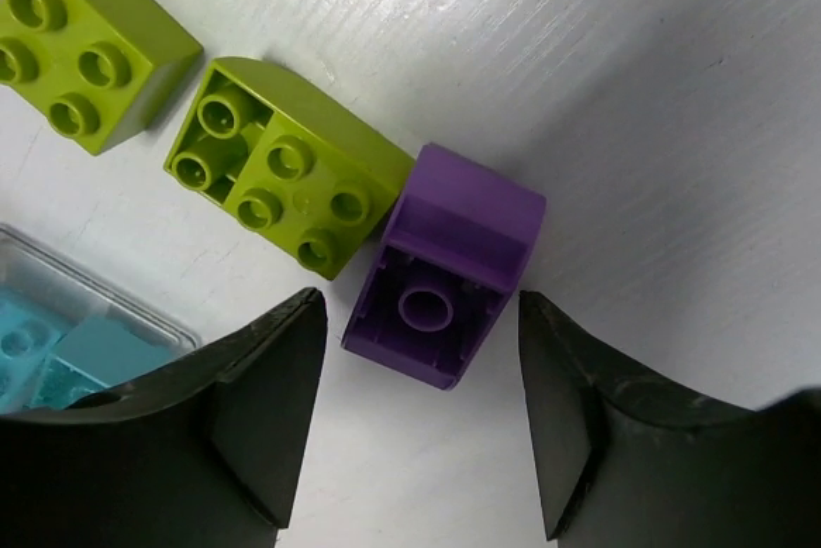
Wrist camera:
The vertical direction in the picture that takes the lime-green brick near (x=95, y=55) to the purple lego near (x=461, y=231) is down.
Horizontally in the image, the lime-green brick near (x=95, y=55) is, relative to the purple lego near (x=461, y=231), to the left.
